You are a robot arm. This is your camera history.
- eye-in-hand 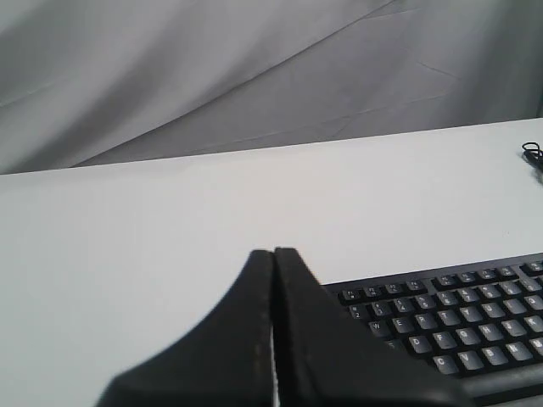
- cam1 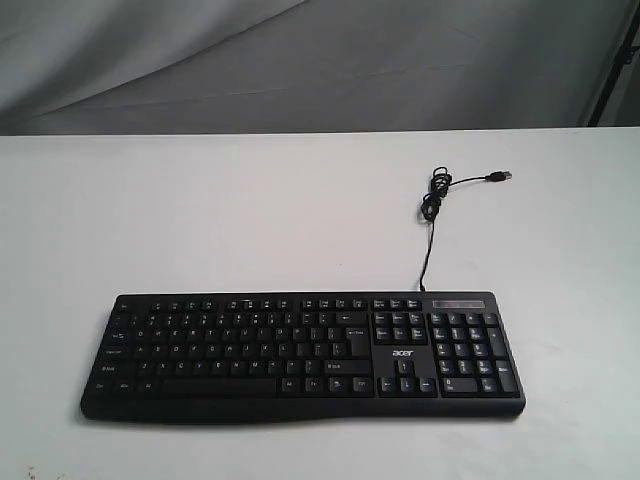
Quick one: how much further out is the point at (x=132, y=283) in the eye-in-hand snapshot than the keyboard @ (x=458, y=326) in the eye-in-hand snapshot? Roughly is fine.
9 cm

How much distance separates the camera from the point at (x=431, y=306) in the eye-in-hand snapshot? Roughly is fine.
34 cm

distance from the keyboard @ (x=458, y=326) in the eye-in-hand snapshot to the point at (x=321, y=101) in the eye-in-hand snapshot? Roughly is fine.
77 cm

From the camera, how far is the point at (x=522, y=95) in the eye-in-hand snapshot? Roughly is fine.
107 cm

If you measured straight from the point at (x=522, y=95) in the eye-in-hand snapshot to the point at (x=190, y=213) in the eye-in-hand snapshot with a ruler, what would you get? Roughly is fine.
96 cm

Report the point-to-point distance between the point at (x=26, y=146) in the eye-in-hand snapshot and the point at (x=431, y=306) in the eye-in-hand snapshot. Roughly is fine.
88 cm

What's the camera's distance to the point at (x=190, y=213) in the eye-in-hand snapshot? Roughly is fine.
51 cm

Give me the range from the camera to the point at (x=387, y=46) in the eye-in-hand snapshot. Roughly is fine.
99 cm

